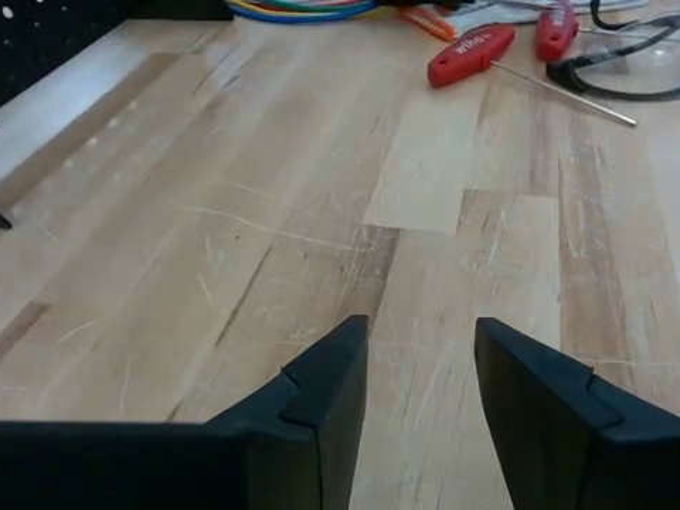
Looking down the gripper's axis, how far ahead of the tips is the red screwdriver at 472,54? Report lengths in centimeters. Something like 21.8 centimeters.
what's the in-plane offset to the red screwdriver at 472,54 from the tool tip's line
Report lengths in centimeters. You'd go 4.6 centimeters right and 7.8 centimeters up.
